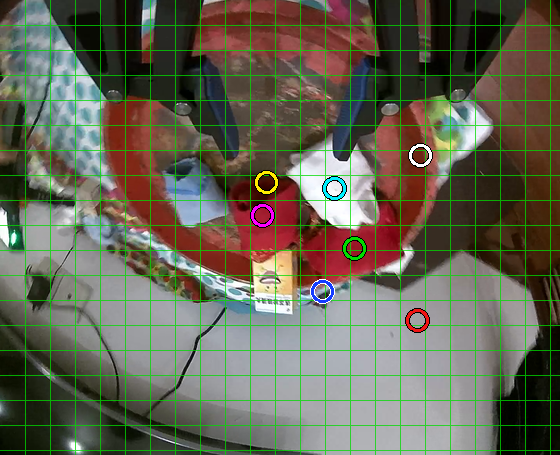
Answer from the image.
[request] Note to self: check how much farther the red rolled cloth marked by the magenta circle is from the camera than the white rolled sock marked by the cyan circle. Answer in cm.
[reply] 4.1 centimeters
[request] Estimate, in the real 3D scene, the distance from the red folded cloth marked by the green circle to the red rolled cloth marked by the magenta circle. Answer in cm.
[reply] 9.4 centimeters
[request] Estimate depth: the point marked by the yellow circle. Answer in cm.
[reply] 22.3 centimeters
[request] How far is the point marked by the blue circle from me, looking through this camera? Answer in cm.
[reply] 40.2 centimeters
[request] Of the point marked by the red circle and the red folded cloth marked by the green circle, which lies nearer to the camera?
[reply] the red folded cloth marked by the green circle
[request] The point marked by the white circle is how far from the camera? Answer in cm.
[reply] 14.9 centimeters
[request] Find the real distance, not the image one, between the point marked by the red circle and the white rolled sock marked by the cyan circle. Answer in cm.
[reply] 66.4 centimeters
